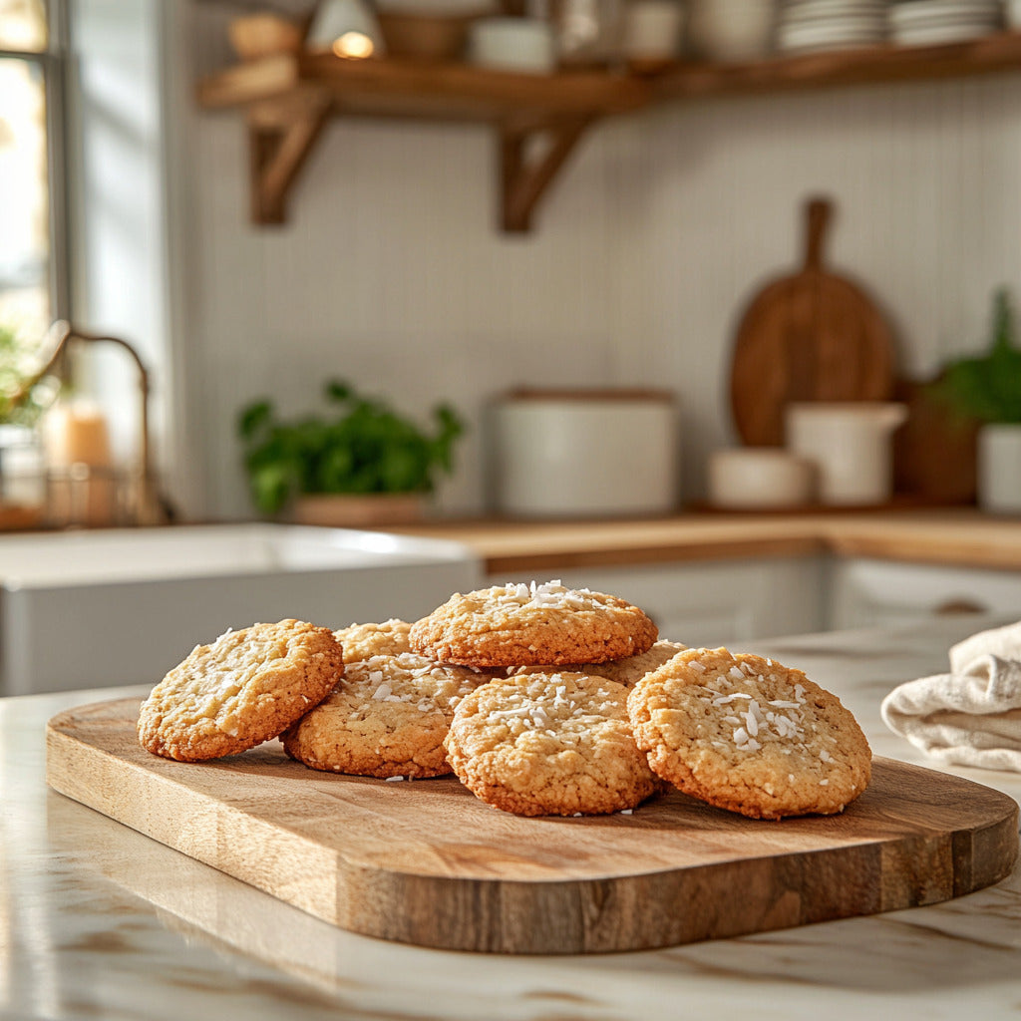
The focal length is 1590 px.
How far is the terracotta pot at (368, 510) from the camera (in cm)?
285.2
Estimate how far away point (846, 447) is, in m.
3.049
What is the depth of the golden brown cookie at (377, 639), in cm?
87.6
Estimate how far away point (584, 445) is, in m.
3.043
